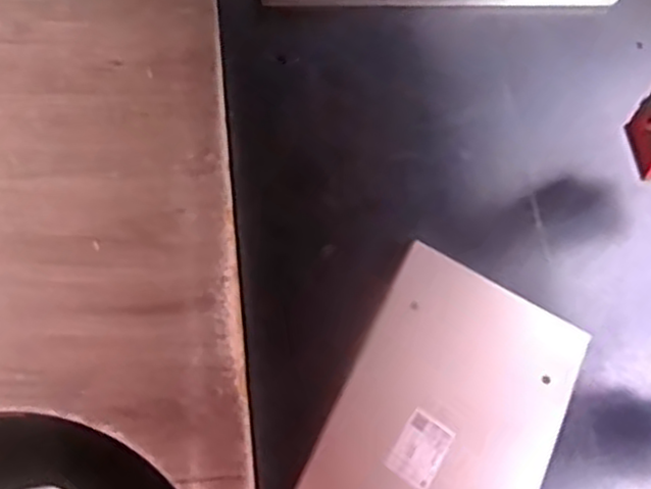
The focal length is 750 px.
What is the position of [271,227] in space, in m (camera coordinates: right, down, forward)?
(-0.057, -0.019, 0.762)

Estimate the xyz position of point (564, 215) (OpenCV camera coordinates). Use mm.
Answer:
(246, -35, 869)

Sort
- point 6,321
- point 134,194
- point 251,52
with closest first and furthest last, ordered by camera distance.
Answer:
point 6,321 < point 134,194 < point 251,52

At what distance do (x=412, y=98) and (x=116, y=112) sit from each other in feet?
1.072

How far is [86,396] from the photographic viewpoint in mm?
672

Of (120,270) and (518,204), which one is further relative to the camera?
(518,204)

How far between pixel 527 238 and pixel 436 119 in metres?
0.155

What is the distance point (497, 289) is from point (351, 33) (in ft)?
1.065

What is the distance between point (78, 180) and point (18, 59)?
0.154 metres

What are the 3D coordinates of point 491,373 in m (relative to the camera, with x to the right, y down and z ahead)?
(0.144, 0.115, 0.745)

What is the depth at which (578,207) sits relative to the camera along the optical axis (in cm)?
88.1

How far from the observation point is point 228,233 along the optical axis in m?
0.746

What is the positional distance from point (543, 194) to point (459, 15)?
22.7cm

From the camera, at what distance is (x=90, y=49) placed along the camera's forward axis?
2.540ft

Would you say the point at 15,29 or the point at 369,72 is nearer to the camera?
the point at 15,29

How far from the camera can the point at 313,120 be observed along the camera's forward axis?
0.813m

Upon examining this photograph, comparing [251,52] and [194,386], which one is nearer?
[194,386]

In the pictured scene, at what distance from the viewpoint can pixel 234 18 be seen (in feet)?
2.730

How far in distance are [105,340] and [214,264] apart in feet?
0.422

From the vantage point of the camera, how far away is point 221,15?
2.710ft

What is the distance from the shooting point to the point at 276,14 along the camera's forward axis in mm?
850

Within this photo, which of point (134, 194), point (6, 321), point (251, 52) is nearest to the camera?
point (6, 321)

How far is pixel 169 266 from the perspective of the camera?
72.5 centimetres
